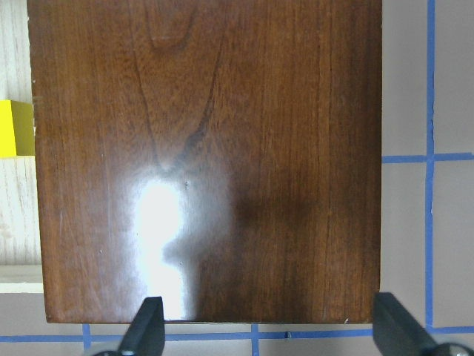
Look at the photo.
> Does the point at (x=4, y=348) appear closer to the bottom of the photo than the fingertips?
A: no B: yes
B
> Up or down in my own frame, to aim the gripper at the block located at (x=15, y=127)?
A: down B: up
B
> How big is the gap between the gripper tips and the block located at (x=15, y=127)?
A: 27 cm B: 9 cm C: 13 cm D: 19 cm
A
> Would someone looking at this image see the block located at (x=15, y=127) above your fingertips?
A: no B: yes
B
